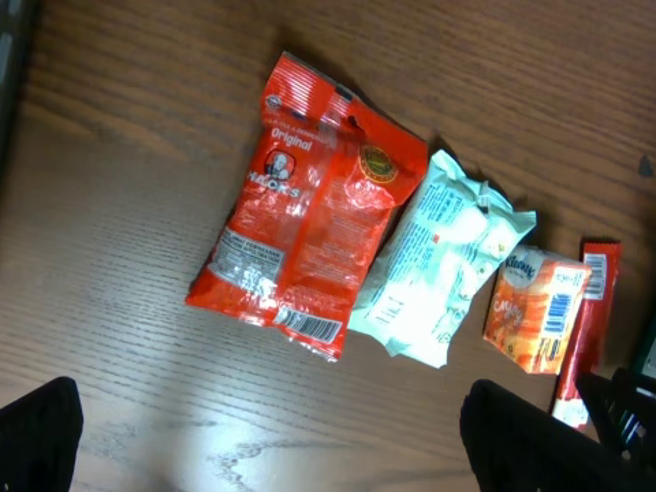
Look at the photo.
Q1. What horizontal direction, left or right, takes the red snack packet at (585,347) to the red snack bag at (339,163) in this picture?
(A) right
(B) left
A1. (B)

Q2. Is the small orange box at (543,279) positioned on the right or on the left of the red snack bag at (339,163), as seen in the image?
(A) left
(B) right
A2. (B)

Q3. Toward the red snack bag at (339,163), does the red snack packet need to move up or down in the image?
(A) down
(B) up
A3. (B)

